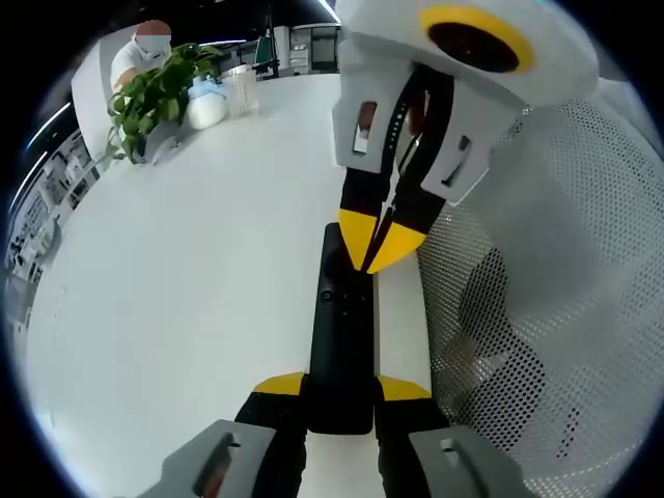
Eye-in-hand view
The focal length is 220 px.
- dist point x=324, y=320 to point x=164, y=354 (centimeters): 13.7
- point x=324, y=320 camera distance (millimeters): 132
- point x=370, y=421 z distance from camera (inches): 3.8
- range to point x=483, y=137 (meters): 0.067
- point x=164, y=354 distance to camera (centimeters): 12.0
